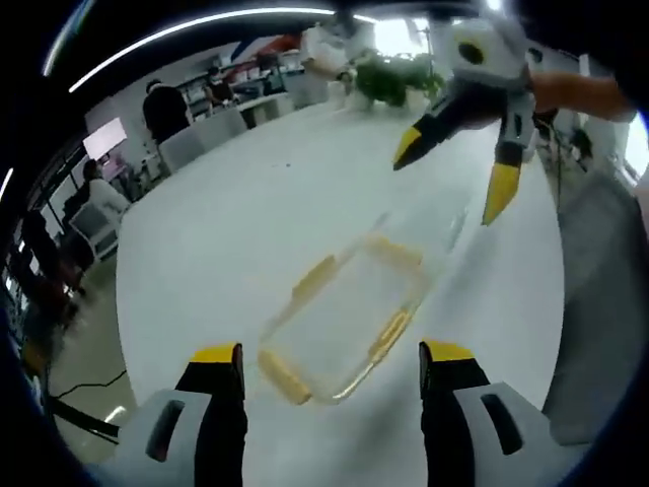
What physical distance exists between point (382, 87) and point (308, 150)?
0.429 meters

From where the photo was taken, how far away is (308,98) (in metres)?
1.693

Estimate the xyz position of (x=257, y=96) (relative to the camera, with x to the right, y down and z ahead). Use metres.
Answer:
(-1.536, -3.050, 3.521)

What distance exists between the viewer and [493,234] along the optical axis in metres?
0.243

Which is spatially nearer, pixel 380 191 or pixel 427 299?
pixel 427 299

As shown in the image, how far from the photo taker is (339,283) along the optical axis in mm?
235

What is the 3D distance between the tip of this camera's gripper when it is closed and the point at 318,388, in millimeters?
85

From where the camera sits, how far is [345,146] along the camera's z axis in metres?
0.510

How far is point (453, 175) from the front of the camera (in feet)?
1.173

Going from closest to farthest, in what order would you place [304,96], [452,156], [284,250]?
[284,250]
[452,156]
[304,96]

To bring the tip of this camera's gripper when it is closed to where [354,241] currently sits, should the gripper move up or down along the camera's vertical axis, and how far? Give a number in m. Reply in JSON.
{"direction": "up", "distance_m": 0.053}

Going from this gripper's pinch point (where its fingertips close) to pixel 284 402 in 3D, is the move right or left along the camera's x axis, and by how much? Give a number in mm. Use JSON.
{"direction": "left", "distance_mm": 39}

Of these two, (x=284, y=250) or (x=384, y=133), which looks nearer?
(x=284, y=250)

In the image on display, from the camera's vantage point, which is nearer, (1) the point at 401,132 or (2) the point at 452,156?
(2) the point at 452,156

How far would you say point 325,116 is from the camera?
81.0cm

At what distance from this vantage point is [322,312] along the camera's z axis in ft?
0.698

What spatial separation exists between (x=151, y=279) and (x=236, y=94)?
4674mm

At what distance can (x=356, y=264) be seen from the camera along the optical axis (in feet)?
0.819

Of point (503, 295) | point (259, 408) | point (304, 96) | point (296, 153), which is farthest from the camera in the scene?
point (304, 96)

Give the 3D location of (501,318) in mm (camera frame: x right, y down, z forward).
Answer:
(182, 79, 166)

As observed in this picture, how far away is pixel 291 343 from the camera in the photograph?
0.635 ft

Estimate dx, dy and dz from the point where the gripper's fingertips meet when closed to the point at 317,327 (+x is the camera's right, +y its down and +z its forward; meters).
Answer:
(-0.010, 0.032, 0.079)

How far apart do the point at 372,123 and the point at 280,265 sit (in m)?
0.610

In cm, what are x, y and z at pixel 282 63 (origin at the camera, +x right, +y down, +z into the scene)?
(-96.4, -357.7, 307.1)

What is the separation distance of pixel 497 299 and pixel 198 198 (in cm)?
61.5

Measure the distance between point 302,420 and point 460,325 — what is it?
6.84 inches

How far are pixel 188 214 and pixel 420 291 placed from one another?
0.484m
